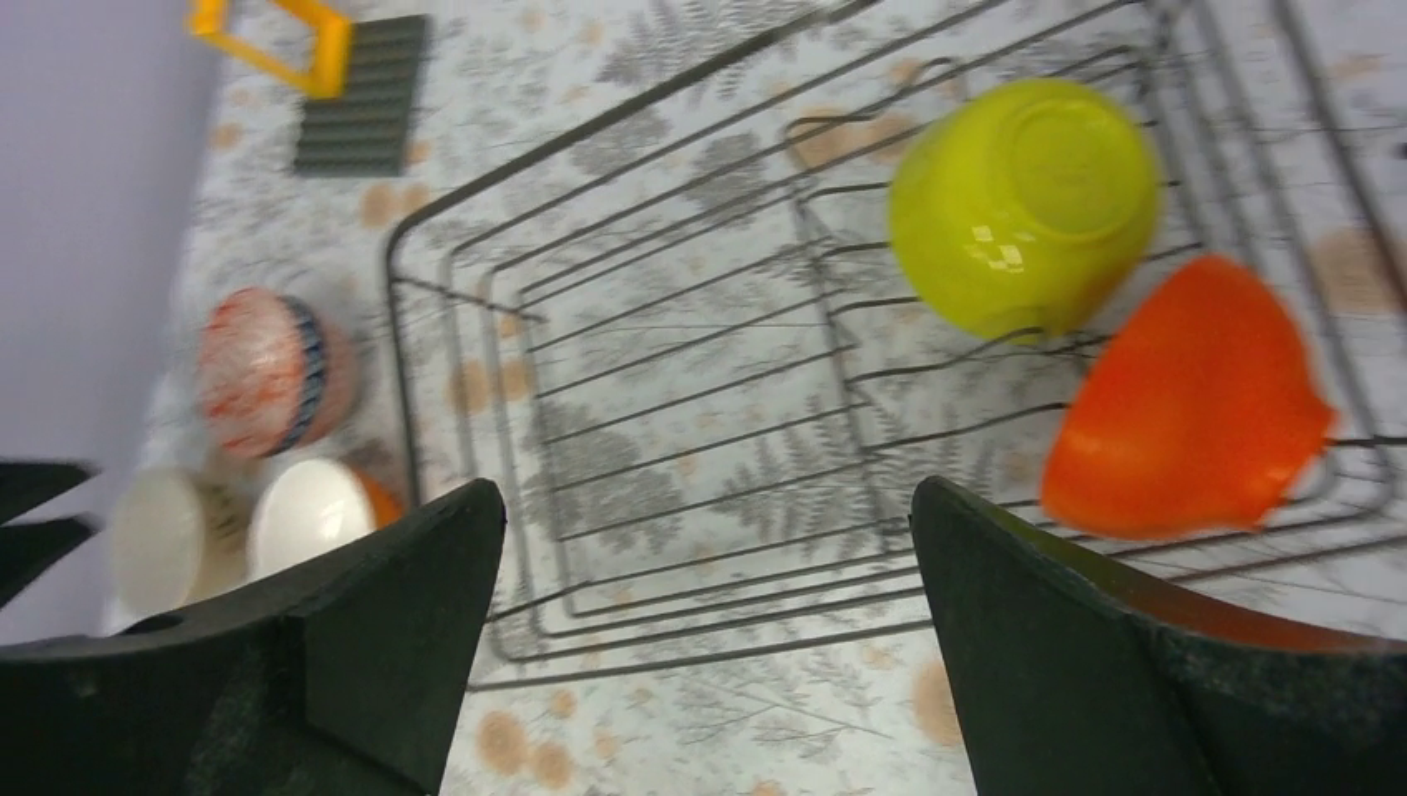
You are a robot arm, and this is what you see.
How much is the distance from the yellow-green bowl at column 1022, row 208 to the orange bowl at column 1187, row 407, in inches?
3.6
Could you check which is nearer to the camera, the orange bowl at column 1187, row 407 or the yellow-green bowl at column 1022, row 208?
orange bowl
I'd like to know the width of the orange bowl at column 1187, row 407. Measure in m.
0.094
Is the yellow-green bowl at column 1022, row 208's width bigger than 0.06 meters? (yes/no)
Yes
